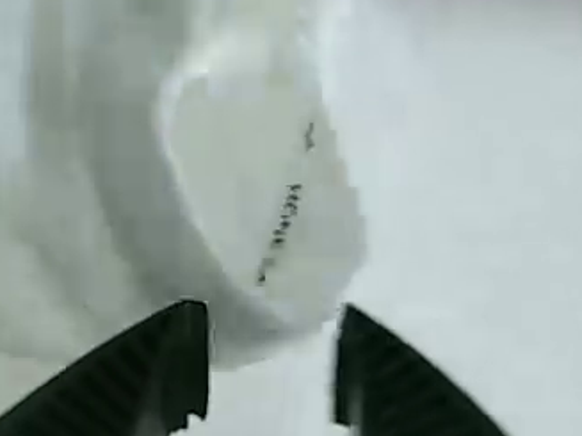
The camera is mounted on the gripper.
Not the pixel distance, the real one: how far is the spot at [123, 355] from the spot at [495, 216]?
Options: 122mm | 510mm | 249mm
122mm
How far away does the spot at [545, 346] sit from the point where this was shot?
Options: 114mm | 215mm | 32mm | 60mm
215mm
Estimate the distance that separates the spot at [545, 346] and the spot at [358, 61].
Options: 63mm | 90mm
90mm
Say whether the spot at [123, 355] is located less than 70mm from the camera that shot this.
Options: No | Yes
No
Estimate depth: the spot at [492, 280].
Options: 211mm | 337mm
211mm
